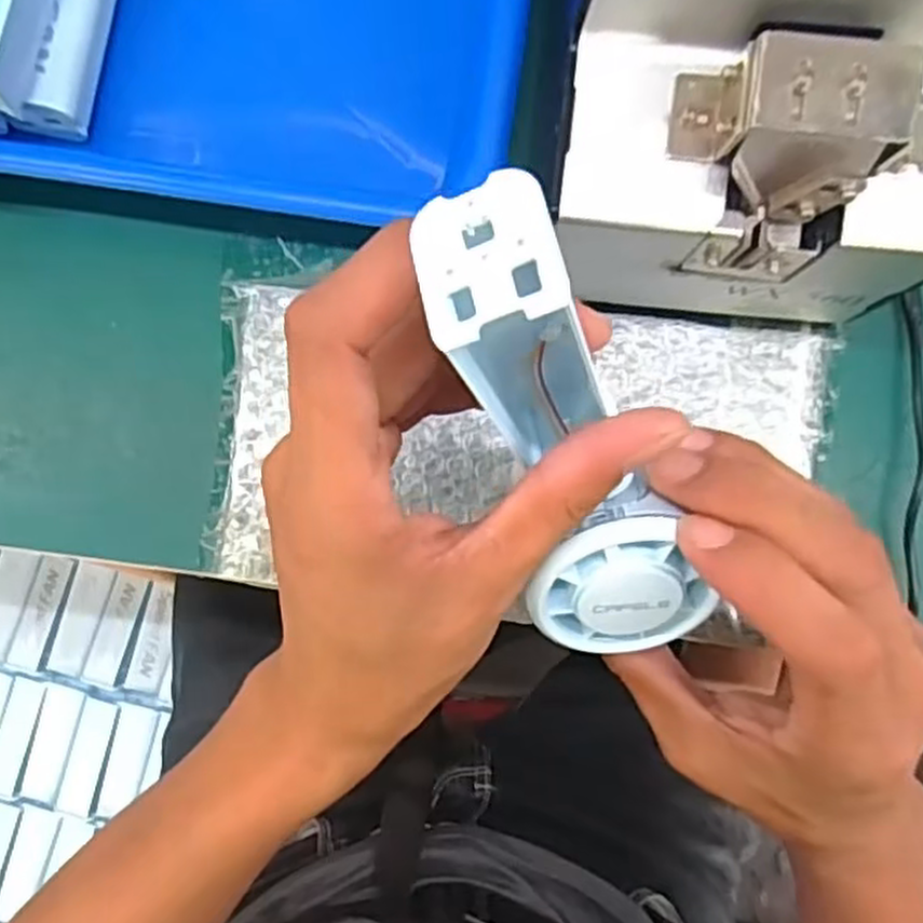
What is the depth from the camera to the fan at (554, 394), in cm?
20.6
